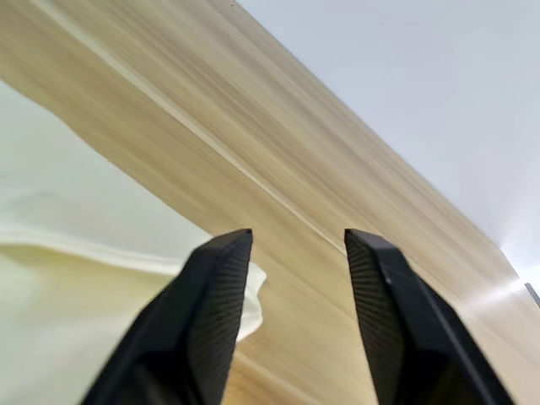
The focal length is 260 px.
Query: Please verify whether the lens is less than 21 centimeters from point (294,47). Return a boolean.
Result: false
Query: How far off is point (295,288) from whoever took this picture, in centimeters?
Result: 21.3 centimeters
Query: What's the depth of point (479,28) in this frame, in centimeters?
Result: 38.8 centimeters
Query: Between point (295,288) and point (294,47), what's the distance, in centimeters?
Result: 44.2 centimeters
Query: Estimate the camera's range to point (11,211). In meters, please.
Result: 0.133 meters
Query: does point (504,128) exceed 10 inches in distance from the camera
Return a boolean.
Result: true
